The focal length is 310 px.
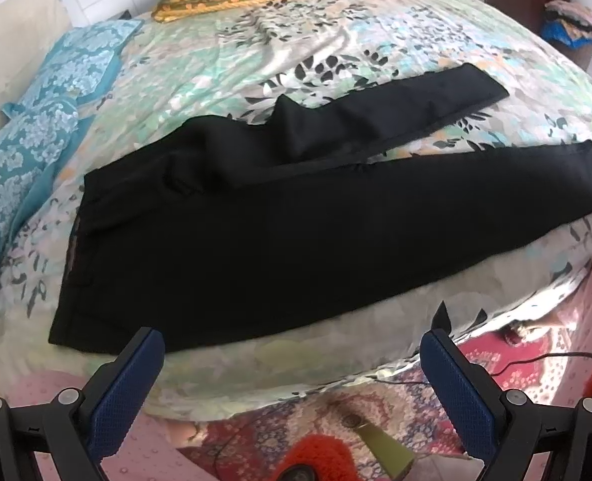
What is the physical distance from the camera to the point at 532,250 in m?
0.304

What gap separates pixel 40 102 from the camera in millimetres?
669

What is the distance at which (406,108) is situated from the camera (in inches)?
18.51

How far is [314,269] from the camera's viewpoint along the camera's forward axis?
1.088 feet

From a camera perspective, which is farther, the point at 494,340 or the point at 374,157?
the point at 494,340

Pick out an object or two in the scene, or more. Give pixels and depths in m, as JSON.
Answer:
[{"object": "green floral bedsheet", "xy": [394, 26], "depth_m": 0.673}]

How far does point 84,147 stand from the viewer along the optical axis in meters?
0.589

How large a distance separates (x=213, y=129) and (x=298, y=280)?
264 mm

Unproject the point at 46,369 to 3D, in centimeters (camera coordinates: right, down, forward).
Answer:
(-35.3, 18.2, 30.6)

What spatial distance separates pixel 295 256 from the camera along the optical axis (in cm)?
34.2

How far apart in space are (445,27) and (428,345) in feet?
3.036

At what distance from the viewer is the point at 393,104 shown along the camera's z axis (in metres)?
0.479

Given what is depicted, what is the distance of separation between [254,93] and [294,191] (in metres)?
0.311

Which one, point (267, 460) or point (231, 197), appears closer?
point (231, 197)

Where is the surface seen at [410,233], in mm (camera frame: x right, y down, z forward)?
(131, -8, 336)

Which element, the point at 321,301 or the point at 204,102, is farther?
the point at 204,102

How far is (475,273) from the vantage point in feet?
1.000

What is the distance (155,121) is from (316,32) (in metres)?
0.477
